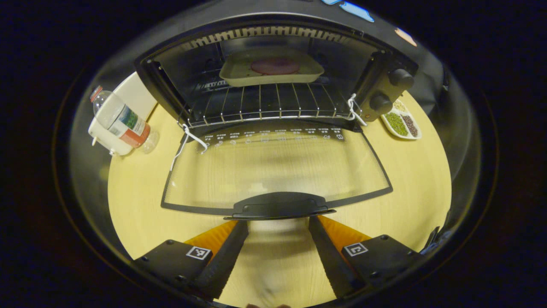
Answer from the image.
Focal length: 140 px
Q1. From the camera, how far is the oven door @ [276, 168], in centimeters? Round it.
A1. 18

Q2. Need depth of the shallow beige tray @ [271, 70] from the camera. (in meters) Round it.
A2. 0.18

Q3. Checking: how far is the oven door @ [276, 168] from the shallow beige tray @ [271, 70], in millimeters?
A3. 173

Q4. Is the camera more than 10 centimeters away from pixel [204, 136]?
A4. yes

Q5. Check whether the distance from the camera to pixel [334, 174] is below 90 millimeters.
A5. no

